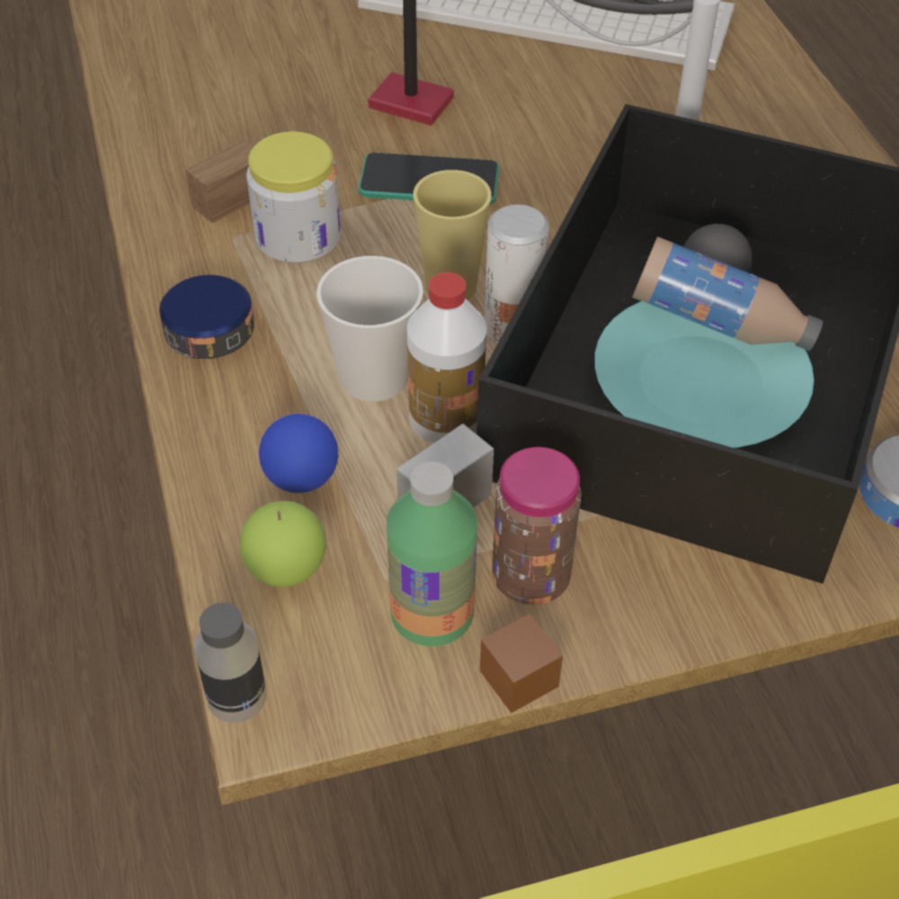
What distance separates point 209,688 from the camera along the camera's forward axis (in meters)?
0.983

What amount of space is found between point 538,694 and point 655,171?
1.927 feet

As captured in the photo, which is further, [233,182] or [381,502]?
[233,182]

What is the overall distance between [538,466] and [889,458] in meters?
0.329

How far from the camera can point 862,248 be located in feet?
4.373

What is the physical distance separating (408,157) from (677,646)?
2.109 feet

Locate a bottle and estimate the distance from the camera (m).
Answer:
[431,558], 0.971 m

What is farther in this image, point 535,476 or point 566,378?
point 566,378

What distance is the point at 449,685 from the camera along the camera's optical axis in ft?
3.395

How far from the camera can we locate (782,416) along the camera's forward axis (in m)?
1.192

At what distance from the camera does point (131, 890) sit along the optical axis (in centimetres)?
190.5

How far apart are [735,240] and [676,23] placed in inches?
17.69

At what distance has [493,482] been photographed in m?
1.166

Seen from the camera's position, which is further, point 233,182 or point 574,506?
point 233,182

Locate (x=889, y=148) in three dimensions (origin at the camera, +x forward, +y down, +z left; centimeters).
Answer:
(303.4, -66.8, -97.8)

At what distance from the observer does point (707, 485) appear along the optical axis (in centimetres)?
106.6

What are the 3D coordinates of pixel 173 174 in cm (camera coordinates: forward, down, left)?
(143.8, -28.9, 29.0)

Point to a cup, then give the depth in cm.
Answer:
(369, 302), 122.7 cm

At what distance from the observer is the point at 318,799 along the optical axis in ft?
6.552
